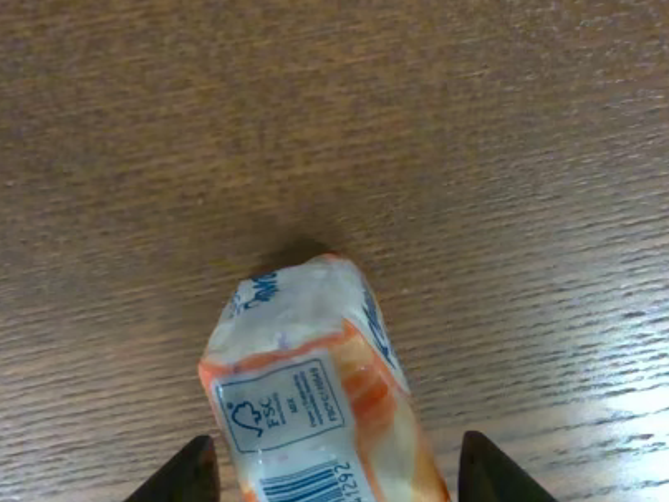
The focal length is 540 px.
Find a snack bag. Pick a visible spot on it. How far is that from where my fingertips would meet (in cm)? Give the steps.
Where the fingertips would meet: pixel (337, 463), depth ≈ 9.5 cm
Snack bag: pixel (298, 370), depth ≈ 8.1 cm
Ahead = object depth - fingertip depth = 8.1 - 9.5 = -1.4 cm
Right of the fingertips ≈ -0.6 cm
Down from the fingertips ≈ -1.9 cm
Total distance = sqrt(ahead^2 + right^2 + down^2) = sqrt((-1.4)^2 + (-0.6)^2 + (-1.9)^2) = 2.4 cm
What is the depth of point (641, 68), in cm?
12.2
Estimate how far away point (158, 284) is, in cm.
12.3
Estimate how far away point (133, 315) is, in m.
0.125
